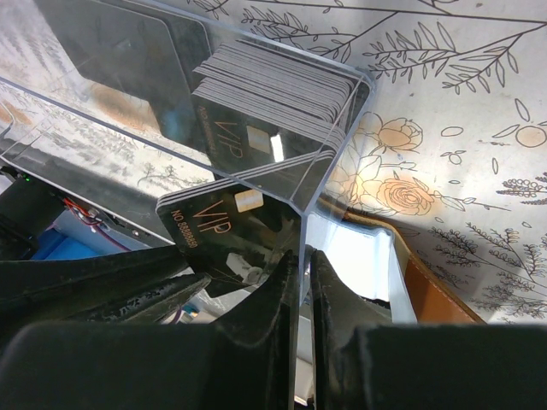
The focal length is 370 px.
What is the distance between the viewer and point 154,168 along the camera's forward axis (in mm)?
299

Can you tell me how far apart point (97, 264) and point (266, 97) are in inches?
3.07

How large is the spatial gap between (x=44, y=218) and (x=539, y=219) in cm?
51.8

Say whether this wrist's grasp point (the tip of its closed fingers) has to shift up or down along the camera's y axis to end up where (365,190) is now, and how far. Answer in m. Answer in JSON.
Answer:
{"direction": "up", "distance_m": 0.027}

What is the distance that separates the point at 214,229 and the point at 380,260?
0.133 m

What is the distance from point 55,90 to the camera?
0.905 feet

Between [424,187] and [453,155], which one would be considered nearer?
[453,155]

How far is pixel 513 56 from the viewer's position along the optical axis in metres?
0.100

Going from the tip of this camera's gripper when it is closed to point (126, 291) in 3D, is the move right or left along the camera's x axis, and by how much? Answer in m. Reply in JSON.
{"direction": "left", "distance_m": 0.066}

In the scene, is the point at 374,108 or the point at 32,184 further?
the point at 32,184

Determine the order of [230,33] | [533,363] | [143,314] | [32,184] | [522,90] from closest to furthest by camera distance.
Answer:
[533,363]
[522,90]
[143,314]
[230,33]
[32,184]

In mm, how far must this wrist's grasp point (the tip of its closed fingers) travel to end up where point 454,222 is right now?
78

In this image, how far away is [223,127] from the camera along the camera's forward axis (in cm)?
13.2

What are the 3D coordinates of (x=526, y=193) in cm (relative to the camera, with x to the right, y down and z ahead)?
(9.8, -0.5, 13.4)

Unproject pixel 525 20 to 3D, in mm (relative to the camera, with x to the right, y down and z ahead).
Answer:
(67, -49, 92)

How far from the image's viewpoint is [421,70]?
0.389 feet

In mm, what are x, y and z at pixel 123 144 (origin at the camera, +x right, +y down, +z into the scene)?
(-112, -45, 289)

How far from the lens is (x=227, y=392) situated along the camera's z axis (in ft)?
0.133

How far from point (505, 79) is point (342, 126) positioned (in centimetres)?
5.1

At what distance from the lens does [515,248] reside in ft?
0.530

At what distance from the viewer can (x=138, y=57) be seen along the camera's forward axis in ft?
0.635

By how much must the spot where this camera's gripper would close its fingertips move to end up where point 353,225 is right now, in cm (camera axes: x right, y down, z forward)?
(3.3, -0.8, 6.1)

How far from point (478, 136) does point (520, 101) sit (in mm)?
20

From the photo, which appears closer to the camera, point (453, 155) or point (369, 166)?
point (453, 155)

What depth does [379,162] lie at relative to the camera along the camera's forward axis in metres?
0.164

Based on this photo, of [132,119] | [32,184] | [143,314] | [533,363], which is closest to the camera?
[533,363]

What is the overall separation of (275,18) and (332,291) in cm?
9.8
